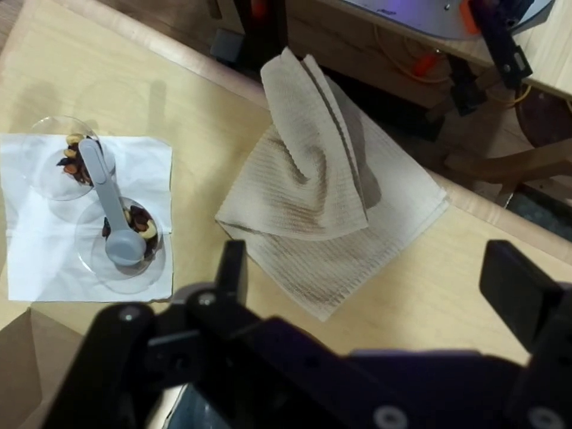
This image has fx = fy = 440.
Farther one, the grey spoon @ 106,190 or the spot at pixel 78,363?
grey spoon @ 106,190
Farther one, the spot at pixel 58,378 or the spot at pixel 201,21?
spot at pixel 201,21
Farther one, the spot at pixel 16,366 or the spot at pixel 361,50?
spot at pixel 361,50
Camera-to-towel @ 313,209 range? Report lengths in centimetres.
49.7
